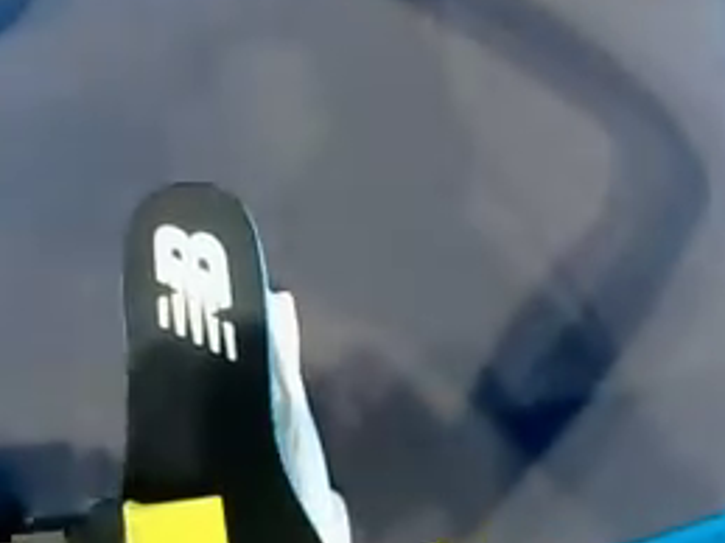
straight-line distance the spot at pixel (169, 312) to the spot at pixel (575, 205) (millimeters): 420
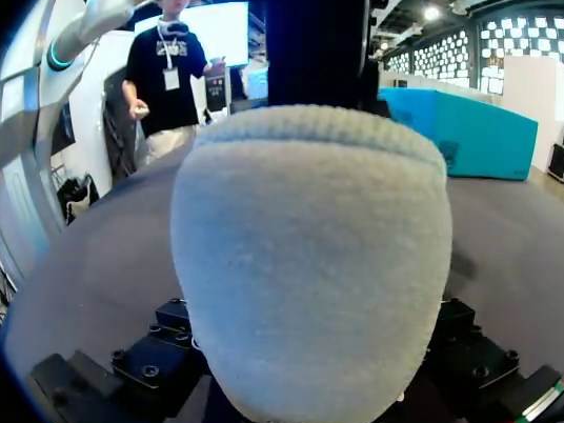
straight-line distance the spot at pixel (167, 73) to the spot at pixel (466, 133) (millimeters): 1185
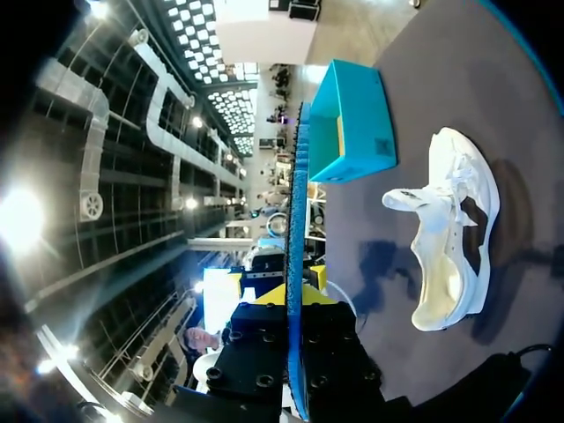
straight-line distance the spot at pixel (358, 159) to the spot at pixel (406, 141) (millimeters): 126
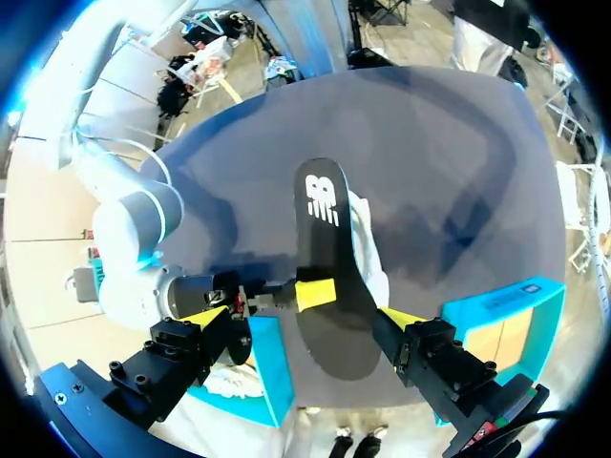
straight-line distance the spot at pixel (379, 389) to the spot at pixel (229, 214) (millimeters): 644
